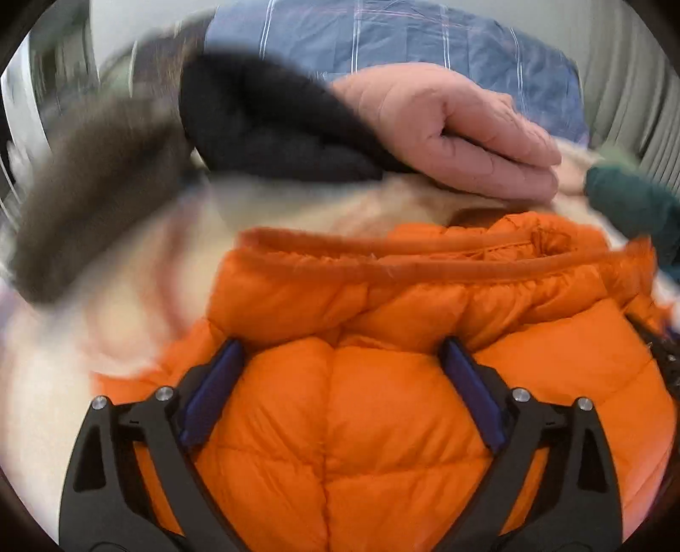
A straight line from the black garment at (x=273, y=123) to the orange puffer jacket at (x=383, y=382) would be seven inches long.
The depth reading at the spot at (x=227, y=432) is three inches.
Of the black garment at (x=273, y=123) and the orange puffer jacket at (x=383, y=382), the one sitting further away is the black garment.
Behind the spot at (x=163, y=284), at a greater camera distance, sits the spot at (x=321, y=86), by one inch.
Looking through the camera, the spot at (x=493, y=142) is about seven inches away.
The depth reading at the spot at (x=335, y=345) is four inches.
